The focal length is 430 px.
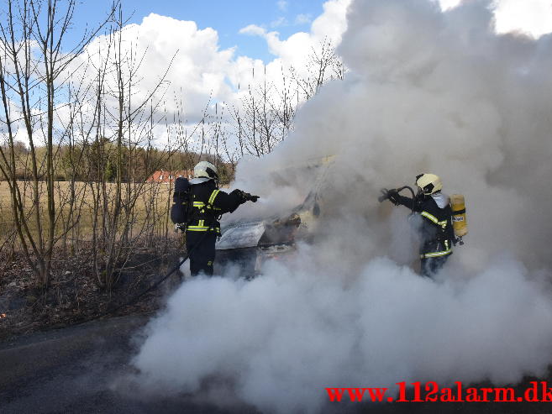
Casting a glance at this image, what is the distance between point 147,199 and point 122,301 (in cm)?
204

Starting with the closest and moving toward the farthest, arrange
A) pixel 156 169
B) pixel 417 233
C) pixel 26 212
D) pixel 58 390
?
1. pixel 58 390
2. pixel 417 233
3. pixel 156 169
4. pixel 26 212

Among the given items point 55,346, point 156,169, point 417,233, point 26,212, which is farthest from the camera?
point 26,212

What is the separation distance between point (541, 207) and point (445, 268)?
3.16 m

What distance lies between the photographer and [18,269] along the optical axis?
264 inches

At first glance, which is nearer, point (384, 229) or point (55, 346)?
point (55, 346)

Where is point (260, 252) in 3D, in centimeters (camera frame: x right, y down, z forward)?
(-18, 50, 480)

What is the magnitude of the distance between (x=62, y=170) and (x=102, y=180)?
0.85m

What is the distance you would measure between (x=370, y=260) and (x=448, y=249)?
0.93 m

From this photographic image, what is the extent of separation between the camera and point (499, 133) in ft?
21.7

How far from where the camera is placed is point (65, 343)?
4.55 m

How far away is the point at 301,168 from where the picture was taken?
21.8 feet

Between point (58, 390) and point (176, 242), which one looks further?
point (176, 242)

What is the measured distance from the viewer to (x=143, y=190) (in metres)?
7.13

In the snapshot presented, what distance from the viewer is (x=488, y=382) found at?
353cm

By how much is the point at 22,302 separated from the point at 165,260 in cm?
245

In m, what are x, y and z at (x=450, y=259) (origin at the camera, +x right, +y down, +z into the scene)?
(2.35, 0.70, 5.93)

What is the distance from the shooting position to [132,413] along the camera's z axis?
301 cm

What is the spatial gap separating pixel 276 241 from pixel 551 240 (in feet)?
16.8

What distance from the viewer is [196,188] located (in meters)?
5.00

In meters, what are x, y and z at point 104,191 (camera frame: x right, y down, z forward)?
(-2.33, -0.22, 5.84)

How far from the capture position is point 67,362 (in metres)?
4.05

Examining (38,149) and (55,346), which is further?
(38,149)
